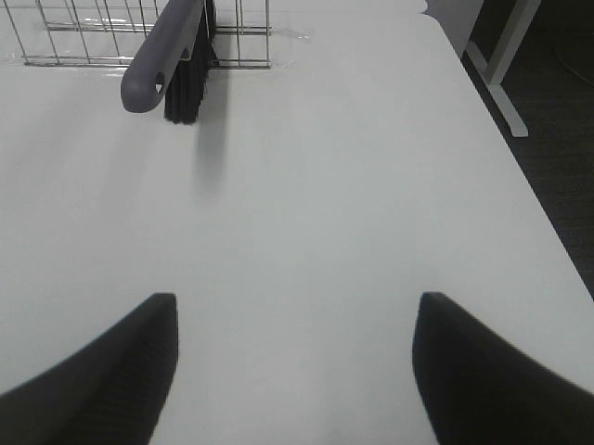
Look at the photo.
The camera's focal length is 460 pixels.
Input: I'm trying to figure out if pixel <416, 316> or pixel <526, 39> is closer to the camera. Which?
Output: Pixel <416, 316>.
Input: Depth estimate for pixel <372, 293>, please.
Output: About 396 millimetres.
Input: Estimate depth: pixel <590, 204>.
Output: About 1312 millimetres.
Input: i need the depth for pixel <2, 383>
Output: About 334 millimetres.
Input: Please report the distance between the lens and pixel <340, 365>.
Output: About 356 millimetres.
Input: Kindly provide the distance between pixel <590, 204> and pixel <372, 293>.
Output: About 1190 millimetres.
